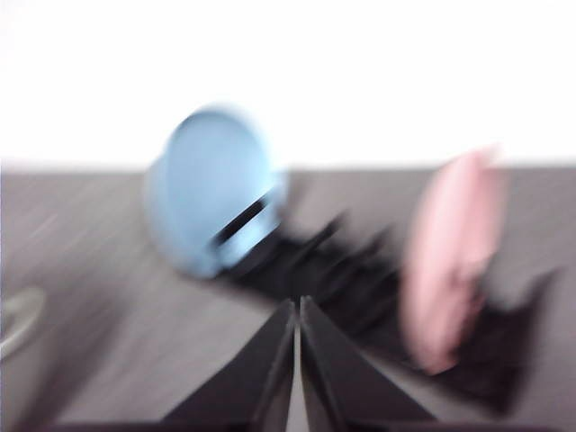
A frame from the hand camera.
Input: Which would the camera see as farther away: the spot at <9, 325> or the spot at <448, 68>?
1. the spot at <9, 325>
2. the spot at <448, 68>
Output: 2
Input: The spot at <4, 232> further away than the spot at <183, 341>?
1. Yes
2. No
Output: 1
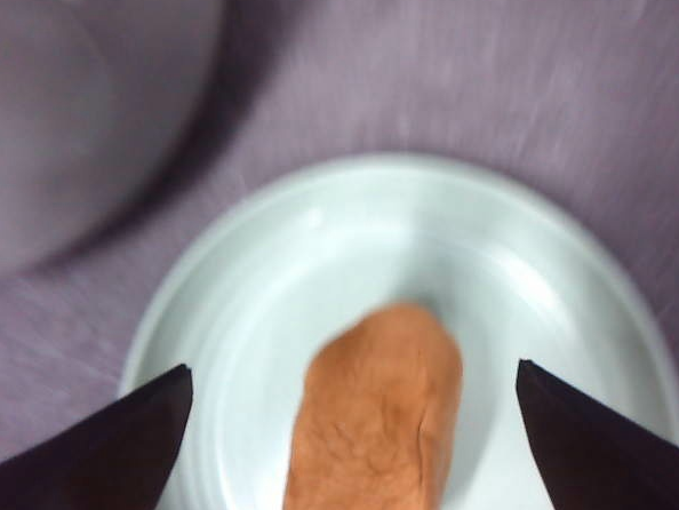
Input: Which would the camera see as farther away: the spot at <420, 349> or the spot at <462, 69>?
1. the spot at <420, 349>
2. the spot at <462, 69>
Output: 2
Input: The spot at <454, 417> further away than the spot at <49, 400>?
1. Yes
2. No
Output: 2
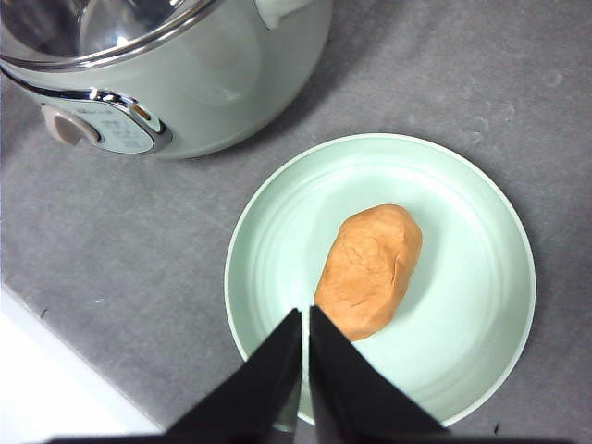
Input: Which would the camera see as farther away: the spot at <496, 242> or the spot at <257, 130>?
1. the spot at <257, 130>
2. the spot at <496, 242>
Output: 1
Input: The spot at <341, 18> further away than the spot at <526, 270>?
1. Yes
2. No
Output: 1
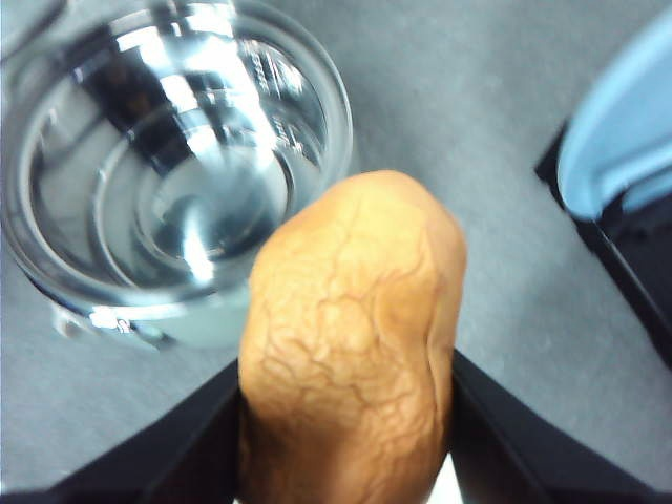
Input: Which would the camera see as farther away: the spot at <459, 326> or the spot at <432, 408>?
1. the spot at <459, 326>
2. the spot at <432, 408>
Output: 1
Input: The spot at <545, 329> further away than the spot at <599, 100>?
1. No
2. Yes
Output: 2
